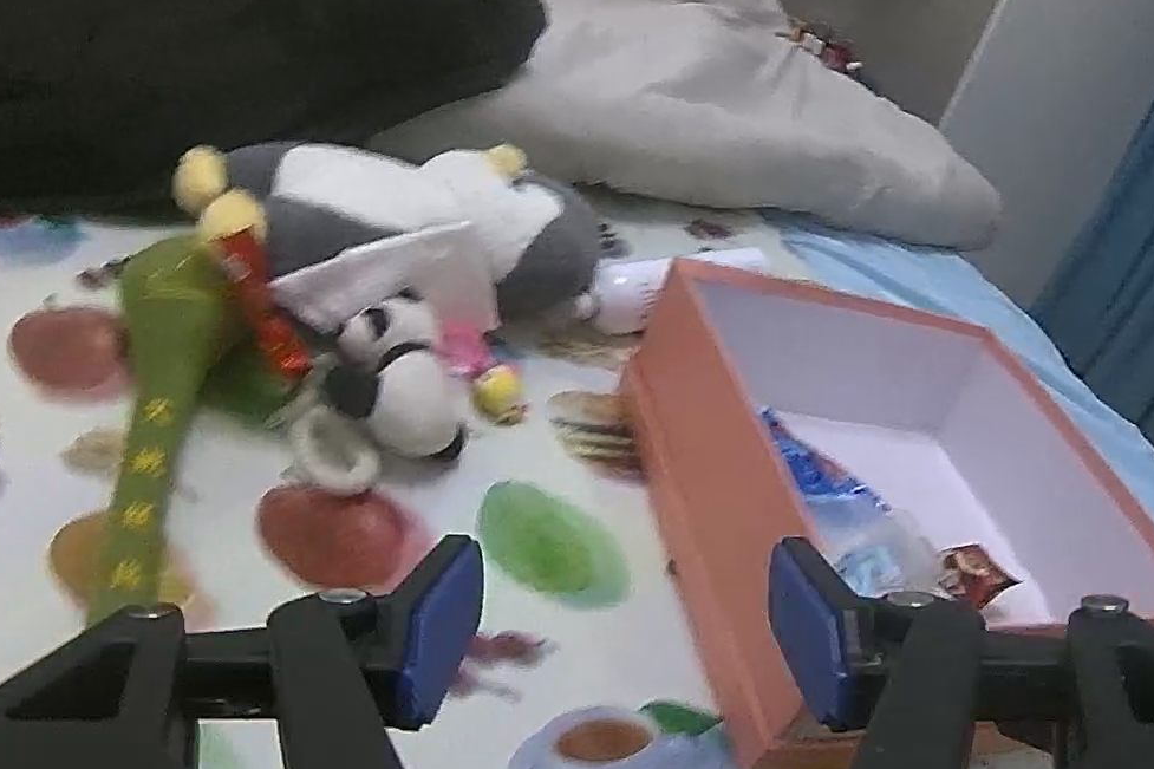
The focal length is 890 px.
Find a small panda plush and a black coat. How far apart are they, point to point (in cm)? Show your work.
Small panda plush: at (390, 384), depth ≈ 49.4 cm
Black coat: at (54, 21), depth ≈ 54.9 cm
Gap across the image ≈ 41.7 cm
Depth gap = 54.9 − 49.4 = 5.5 cm
Distance = √(gap across the image² + depth gap²) = √(41.7² + 5.5²) = 42.1 cm
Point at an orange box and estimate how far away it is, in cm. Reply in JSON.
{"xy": [921, 405], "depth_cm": 75.0}
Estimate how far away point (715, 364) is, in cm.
53.2
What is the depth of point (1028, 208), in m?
2.34
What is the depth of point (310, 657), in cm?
8.8
